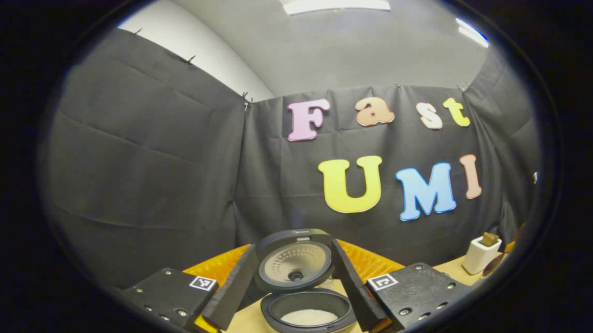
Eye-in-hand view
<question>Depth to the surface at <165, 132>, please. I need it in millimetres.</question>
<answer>631</answer>
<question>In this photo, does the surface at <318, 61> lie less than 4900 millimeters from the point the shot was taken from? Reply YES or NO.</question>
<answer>YES</answer>
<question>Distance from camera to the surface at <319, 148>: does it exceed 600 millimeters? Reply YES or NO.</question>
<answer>YES</answer>
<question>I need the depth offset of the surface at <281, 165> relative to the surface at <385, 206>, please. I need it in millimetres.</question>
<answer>319</answer>
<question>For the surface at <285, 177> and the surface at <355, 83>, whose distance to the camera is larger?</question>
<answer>surface at <355, 83></answer>
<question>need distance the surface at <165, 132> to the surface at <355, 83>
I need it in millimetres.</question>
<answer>3176</answer>
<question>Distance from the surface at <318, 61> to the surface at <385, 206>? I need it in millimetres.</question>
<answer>2866</answer>
